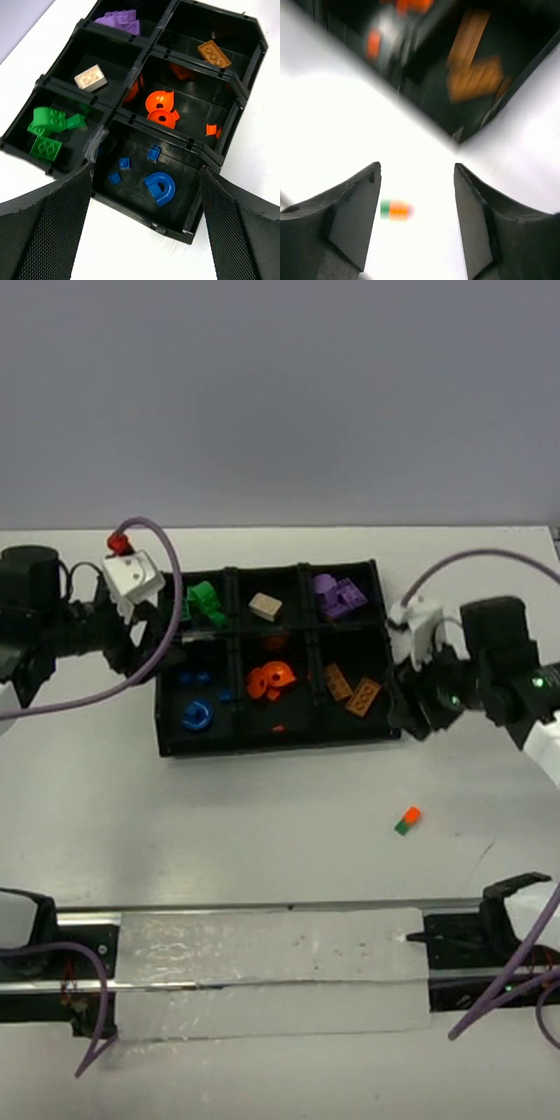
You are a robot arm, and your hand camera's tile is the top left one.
The distance from the camera to the blue arch near (x=160, y=188) comes out to 35.5 centimetres.
The z-distance from the camera to the spot at (x=247, y=59) is 41.9 centimetres.
The z-distance from the camera to the spot at (x=213, y=171) is 13.0 centimetres.
In terms of distance to the camera, between the spot at (x=9, y=40) and the spot at (x=38, y=242) the larger belongs to the spot at (x=9, y=40).
